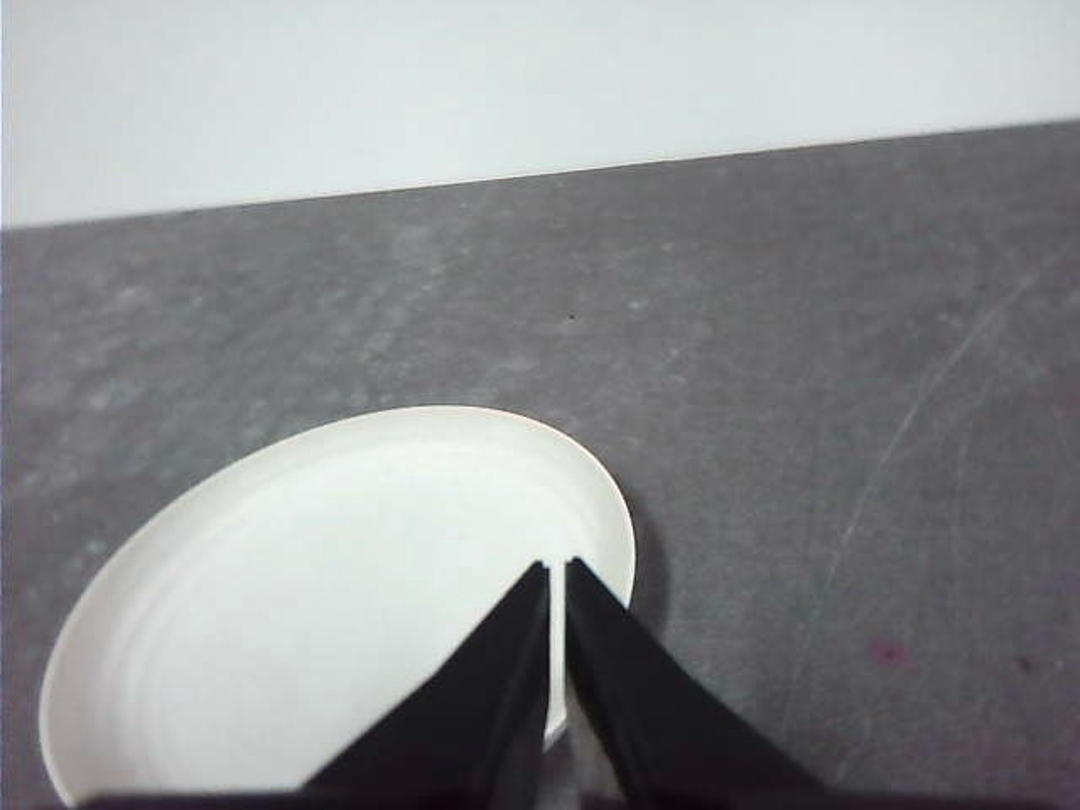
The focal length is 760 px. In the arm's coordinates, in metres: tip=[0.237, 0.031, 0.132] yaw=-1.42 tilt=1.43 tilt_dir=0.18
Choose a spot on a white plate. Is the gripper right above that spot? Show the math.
White plate: at (267, 616)
Where the gripper would land: below the picture
Offset right in the picture ≈ -0.133 m
Offset up in the picture ≈ 0.120 m
Picture right, in the arm's axes = (cos(yaw), sin(yaw)) = (cos(-1.42), sin(-1.42)) = (0.150, -0.989)
Picture up, in the arm's axes = (-sin(yaw), cos(yaw)) = (0.989, 0.150)
Move = offset right × picture right + offset up × picture up = -0.133 × (0.150, -0.989) + 0.120 × (0.989, 0.150) = (0.099, 0.150) m
Goal = tip + move = (0.237, 0.031) + (0.099, 0.150) = (0.336, 0.181) m
Distance to move = √(0.099² + 0.150²) = 0.180 m
Lined up (within 0.02 m)? 0.180 ≥ 0.02, so no
